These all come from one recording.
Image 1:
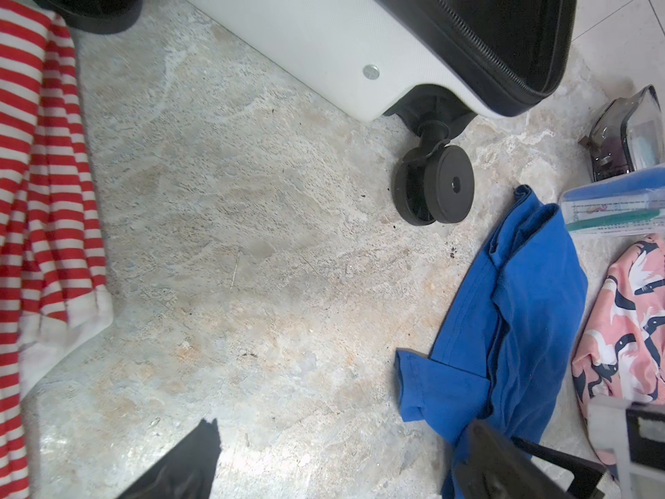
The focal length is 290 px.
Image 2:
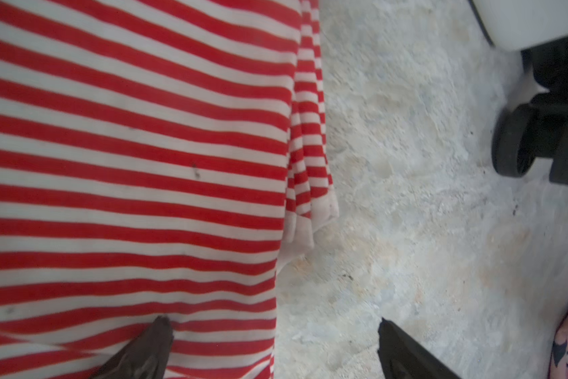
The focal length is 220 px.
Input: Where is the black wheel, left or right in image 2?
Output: right
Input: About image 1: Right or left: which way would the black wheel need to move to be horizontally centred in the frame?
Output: left
